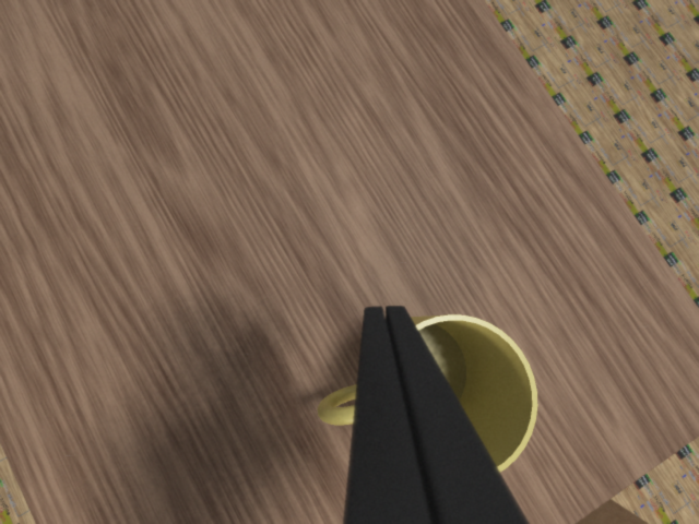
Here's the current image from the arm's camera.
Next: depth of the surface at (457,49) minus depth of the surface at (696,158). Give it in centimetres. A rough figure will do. -93 centimeters
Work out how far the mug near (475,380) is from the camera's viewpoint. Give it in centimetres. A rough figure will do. 30 centimeters
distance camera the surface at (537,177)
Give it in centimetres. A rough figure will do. 35 centimeters
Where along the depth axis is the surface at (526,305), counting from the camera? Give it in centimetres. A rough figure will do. 34 centimeters
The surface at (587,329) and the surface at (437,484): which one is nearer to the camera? the surface at (437,484)
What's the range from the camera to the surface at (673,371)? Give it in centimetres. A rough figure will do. 33 centimeters
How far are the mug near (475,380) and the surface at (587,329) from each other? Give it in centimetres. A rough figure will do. 12 centimeters
